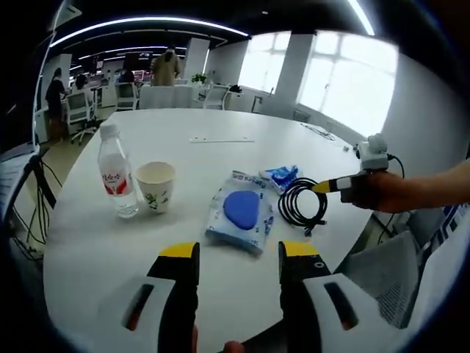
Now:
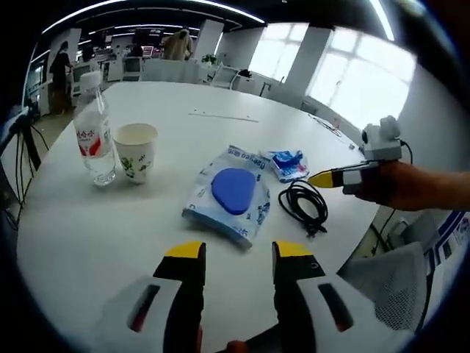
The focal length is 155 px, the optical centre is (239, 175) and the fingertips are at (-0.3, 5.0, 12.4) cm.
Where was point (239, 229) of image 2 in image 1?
[251, 240]
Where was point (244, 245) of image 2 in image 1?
[256, 253]
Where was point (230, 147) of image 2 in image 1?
[234, 172]
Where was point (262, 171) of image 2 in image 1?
[264, 190]
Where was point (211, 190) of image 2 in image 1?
[224, 212]
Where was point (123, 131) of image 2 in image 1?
[144, 171]
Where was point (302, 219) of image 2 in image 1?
[301, 223]
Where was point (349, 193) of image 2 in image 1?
[345, 201]
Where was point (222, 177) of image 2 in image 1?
[231, 200]
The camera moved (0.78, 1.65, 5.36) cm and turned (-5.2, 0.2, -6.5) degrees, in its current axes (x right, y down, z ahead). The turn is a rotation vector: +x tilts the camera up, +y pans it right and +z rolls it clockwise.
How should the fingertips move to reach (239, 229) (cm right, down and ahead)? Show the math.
In image 1: (251, 240)
Lens distortion: small
Corrected for the turn = (251, 240) rotated by (5.2, -0.2, 6.5) degrees = (244, 225)
Disparity in x = 244 - 239 = 5 px, too small to triangulate
Depth ~ 20.7 cm
Right of the camera ~ 0.0 cm
Down from the camera ~ 7.5 cm
From the fingertips = (right, down, depth) - fingertips = (0.0, 7.5, 20.7) - (-0.3, 5.0, 12.4) = (0.3, 2.5, 8.3) cm
Between the fingers? no
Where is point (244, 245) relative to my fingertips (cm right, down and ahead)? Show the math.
In image 1: (256, 253)
Lens distortion: small
Corrected for the turn = (256, 253) rotated by (5.2, -0.2, 6.5) degrees = (247, 237)
Disparity in y = 237 - 245 = -8 px, too small to triangulate
Depth ~ 19.4 cm
Right of the camera ~ 0.7 cm
Down from the camera ~ 9.5 cm
From the fingertips = (right, down, depth) - fingertips = (0.7, 9.5, 19.4) - (-0.3, 5.0, 12.4) = (1.0, 4.5, 7.0) cm
Between the fingers? no
